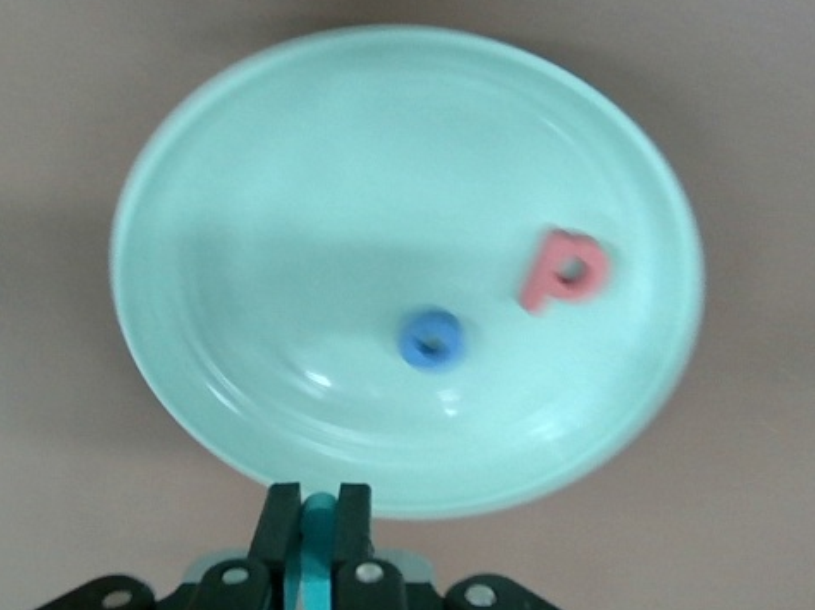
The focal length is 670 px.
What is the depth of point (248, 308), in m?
0.256
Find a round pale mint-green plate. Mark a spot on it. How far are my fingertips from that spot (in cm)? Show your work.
Where the fingertips would meet: pixel (317, 522), depth ≈ 16.4 cm
Round pale mint-green plate: pixel (360, 186), depth ≈ 22.8 cm
Forward = object depth − fingertip depth = 22.8 − 16.4 = 6.4 cm
Right of the fingertips ≈ 1.1 cm
Down from the fingertips ≈ -9.1 cm
Straight-line distance = √(forward² + right² + down²) = √(6.4² + 1.1² + (-9.1)²) = 11.2 cm
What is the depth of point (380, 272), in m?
0.246
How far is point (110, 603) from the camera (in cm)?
10.7
